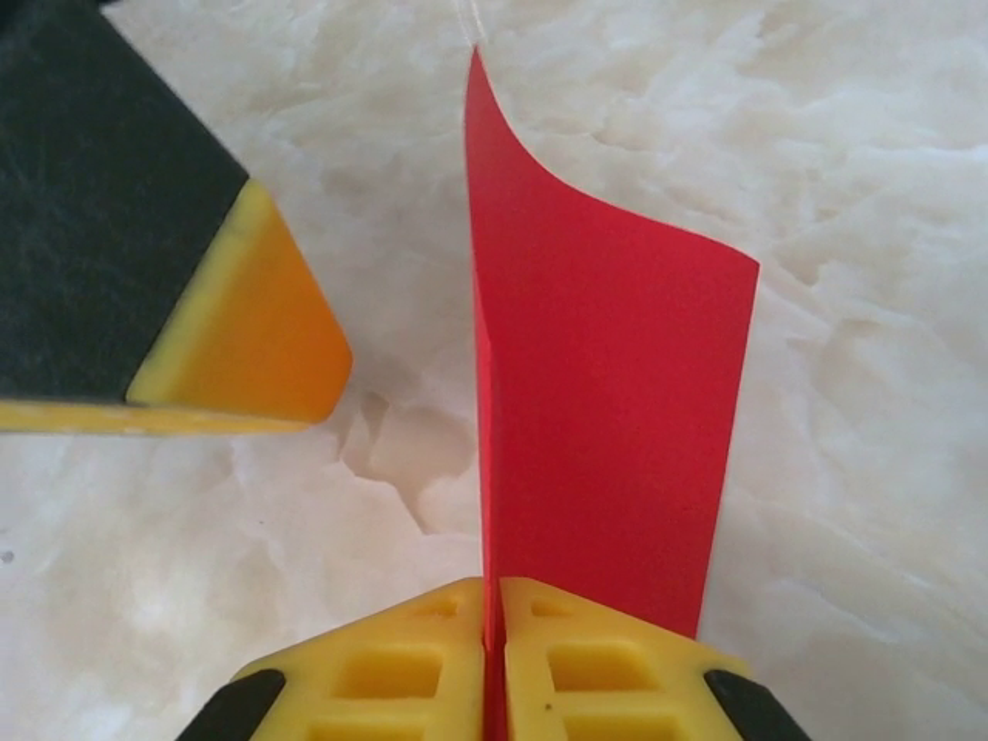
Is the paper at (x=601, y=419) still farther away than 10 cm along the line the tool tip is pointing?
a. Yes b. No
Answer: b.
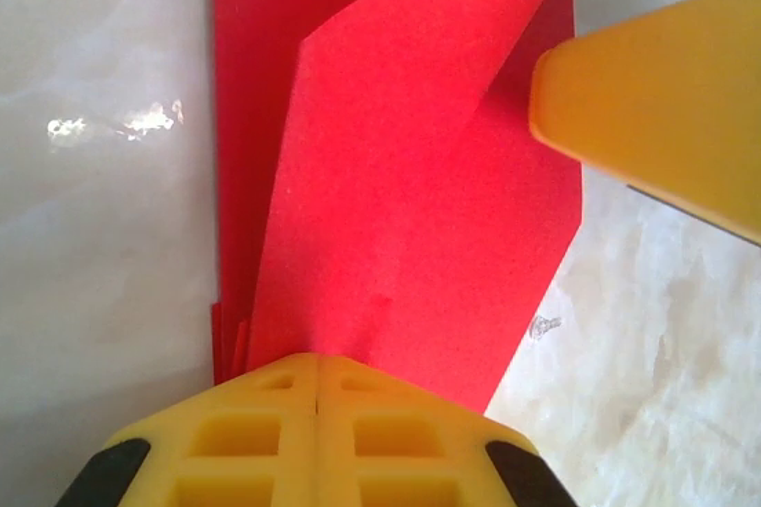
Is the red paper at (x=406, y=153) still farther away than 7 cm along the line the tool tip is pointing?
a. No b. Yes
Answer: a.
